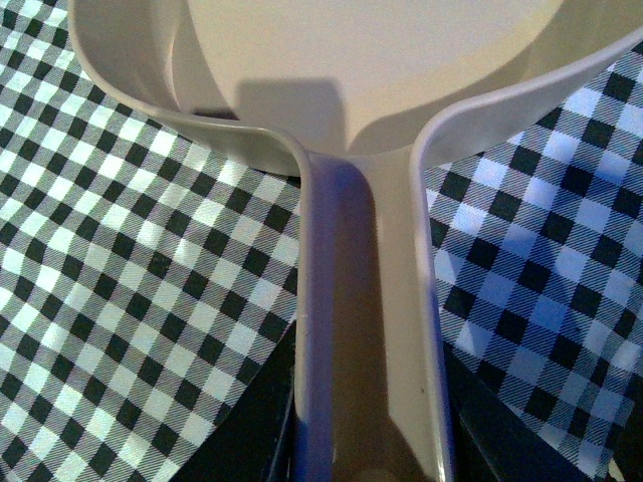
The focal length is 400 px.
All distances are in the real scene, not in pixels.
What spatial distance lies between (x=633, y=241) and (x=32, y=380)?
10.17 inches

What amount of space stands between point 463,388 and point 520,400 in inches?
3.08

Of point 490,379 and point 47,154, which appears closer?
point 490,379

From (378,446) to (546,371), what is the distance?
3.66 inches

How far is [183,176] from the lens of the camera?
0.185 metres

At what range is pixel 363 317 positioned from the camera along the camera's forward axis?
0.094 meters

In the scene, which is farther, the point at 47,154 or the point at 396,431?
the point at 47,154

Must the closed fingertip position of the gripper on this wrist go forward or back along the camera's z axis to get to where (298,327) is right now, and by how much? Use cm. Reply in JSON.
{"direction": "back", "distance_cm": 2.3}

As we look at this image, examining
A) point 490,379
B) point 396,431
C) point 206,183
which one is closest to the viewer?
point 396,431

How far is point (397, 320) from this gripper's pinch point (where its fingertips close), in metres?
0.016

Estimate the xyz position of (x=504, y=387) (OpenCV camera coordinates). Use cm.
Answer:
(6.7, 5.1, 14.5)

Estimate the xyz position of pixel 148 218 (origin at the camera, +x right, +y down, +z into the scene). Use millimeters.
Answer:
(-79, -13, 184)

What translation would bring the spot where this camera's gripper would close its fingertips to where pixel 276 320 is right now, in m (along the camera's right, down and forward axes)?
(-0.027, 0.009, 0.062)

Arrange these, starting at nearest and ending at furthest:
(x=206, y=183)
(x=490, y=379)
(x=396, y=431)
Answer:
(x=396, y=431) < (x=490, y=379) < (x=206, y=183)

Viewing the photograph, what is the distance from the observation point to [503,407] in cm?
7.5

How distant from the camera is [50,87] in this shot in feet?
0.699

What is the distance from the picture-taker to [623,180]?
150 millimetres

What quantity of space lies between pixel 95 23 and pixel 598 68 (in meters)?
0.167

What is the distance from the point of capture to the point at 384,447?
8.2 centimetres

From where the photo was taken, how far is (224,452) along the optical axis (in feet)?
0.202

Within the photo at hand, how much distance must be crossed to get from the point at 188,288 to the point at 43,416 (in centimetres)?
8.8

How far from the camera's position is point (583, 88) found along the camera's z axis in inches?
6.21

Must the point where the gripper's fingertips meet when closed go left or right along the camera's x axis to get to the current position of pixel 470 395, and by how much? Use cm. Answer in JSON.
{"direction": "right", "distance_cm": 2.1}

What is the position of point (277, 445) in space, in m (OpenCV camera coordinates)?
(-0.007, 0.033, 0.066)

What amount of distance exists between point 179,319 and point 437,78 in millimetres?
148

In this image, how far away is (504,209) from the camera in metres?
0.154
